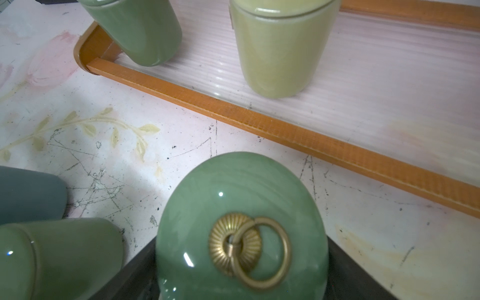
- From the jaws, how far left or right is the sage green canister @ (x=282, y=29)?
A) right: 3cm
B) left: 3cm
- A)
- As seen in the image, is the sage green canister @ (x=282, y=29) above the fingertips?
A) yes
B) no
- A)
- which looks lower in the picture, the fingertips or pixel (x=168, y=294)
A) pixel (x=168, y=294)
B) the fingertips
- A)
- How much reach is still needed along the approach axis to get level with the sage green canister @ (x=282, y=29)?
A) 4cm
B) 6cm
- B)
